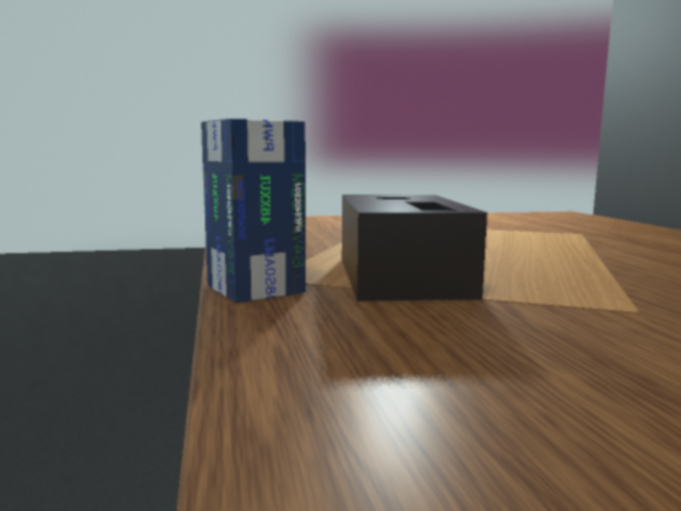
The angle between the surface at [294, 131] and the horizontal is 90 degrees.
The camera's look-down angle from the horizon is 11 degrees.
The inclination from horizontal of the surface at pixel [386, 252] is 90 degrees.
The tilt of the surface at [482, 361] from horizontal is 0 degrees.
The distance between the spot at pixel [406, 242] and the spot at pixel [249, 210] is 4.2 inches.
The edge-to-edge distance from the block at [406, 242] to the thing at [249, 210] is 1.3 inches.
